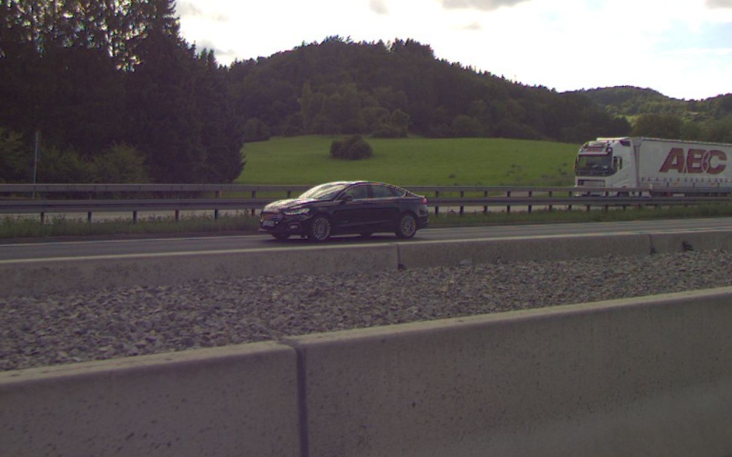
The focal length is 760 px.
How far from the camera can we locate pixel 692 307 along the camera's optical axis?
14.6 ft

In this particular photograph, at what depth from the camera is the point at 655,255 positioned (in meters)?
7.55

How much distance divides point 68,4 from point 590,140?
40.2m

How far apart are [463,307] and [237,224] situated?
1761cm

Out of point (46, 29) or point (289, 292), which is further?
point (46, 29)

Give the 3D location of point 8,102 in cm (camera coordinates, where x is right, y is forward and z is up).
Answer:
(-2839, 5700, 958)

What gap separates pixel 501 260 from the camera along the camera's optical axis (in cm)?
685

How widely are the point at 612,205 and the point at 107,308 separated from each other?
33956 millimetres

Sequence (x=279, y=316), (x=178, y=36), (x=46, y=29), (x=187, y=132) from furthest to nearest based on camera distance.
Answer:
1. (x=178, y=36)
2. (x=187, y=132)
3. (x=46, y=29)
4. (x=279, y=316)

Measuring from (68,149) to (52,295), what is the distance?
46729mm

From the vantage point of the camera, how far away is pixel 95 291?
14.6 ft

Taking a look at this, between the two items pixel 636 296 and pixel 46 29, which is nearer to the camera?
pixel 636 296

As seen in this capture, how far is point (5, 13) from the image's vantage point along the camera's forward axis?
55775 mm

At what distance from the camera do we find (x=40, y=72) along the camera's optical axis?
56.8 m

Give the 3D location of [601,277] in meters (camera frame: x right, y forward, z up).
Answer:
(1.72, 6.10, -0.33)

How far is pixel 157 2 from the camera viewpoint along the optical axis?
61715 millimetres

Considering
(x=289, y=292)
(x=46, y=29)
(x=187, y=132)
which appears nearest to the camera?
(x=289, y=292)

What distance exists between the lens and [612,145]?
4855 centimetres

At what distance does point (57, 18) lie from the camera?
57143mm

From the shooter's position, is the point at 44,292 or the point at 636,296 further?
the point at 636,296

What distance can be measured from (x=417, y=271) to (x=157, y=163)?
57.0 metres

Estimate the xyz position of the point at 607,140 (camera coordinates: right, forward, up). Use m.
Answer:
(14.34, 48.78, 5.24)

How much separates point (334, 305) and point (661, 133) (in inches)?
1986
